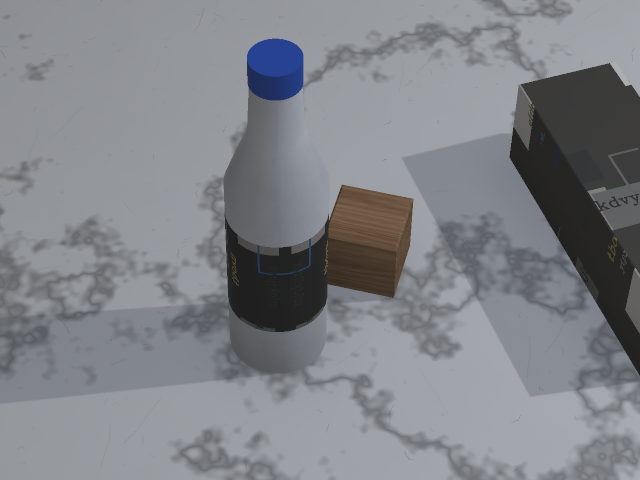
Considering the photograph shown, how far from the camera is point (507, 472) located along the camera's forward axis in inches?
40.34

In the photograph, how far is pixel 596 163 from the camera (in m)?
1.099

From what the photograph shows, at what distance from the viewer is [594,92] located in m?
1.143

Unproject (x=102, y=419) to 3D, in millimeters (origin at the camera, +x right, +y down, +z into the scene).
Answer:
(-130, 107, 1047)

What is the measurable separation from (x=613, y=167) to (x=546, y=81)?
0.086 m

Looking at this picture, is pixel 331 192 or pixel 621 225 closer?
pixel 621 225

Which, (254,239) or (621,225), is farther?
(621,225)

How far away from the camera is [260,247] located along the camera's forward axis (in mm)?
989

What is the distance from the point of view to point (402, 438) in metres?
1.040

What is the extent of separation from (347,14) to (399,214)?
253 millimetres

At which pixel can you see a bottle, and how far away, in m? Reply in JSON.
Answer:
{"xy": [276, 221], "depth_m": 0.971}

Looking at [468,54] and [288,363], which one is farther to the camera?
[468,54]

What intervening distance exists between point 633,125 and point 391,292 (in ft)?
0.621

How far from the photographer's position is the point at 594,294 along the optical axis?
3.645 feet

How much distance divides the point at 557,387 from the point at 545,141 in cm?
16.5

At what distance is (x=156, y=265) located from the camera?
1130 millimetres

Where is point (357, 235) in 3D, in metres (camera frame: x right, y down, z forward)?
(0.023, -0.003, 1.086)

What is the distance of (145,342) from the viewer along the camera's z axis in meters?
1.087
